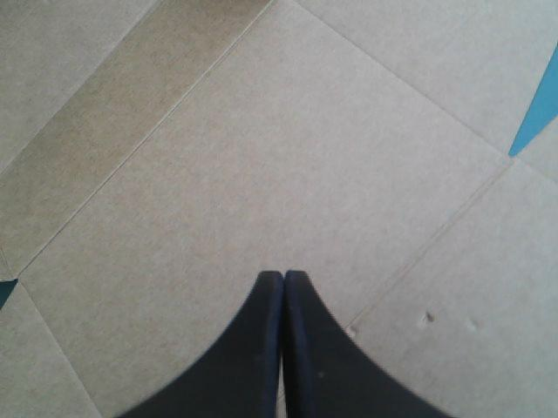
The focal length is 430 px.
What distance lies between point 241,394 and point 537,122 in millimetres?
240

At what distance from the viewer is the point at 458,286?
23.0 cm

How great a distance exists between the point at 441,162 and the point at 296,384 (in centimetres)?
20.5

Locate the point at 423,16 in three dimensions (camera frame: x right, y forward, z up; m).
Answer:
(0.093, 0.279, 0.110)

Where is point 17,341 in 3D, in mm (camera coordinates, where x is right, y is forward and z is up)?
(-182, 303, -107)

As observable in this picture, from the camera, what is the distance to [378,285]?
0.241 metres

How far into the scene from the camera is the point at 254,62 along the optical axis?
0.310m

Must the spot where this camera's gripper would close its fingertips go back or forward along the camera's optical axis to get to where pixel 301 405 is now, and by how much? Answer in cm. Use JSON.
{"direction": "back", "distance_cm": 5.8}

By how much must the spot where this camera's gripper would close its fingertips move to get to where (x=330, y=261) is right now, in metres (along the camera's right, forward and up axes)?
(0.030, 0.130, -0.011)

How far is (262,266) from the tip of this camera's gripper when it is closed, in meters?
0.143

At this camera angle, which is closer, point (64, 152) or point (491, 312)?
point (491, 312)

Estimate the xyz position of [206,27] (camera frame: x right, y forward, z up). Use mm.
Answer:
(-55, 332, 124)

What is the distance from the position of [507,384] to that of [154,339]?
198mm

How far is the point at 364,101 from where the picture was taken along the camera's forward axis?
276 millimetres

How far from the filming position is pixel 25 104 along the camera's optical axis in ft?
1.203

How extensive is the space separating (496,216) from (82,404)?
273 mm

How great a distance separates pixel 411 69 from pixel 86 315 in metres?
0.267

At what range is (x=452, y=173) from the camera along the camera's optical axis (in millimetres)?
247

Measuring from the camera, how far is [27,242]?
326 millimetres

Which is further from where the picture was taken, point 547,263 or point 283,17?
point 283,17

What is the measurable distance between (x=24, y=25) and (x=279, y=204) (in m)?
0.304

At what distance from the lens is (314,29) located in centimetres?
30.2

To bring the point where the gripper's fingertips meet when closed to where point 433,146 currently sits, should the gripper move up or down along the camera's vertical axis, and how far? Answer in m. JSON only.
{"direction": "up", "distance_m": 0.057}

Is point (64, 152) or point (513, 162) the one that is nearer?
point (513, 162)

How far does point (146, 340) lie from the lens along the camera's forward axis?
27.3cm
